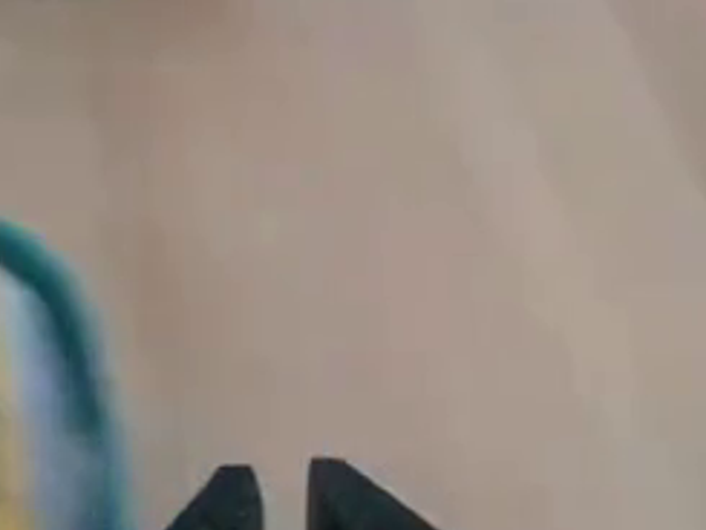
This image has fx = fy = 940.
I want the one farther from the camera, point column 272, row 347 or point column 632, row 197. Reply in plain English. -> Between point column 632, row 197 and point column 272, row 347, the one that lies farther from the camera is point column 632, row 197.
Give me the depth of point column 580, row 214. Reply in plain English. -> Looking through the camera, point column 580, row 214 is about 0.316 meters away.
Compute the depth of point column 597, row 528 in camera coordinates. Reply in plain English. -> In camera coordinates, point column 597, row 528 has a depth of 0.262 meters.
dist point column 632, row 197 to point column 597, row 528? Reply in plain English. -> The segment joining point column 632, row 197 and point column 597, row 528 has a length of 0.112 meters.
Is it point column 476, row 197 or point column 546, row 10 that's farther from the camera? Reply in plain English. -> Of the two, point column 476, row 197 and point column 546, row 10, the farther is point column 546, row 10.
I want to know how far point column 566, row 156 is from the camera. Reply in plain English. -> Point column 566, row 156 has a depth from the camera of 0.327 meters.
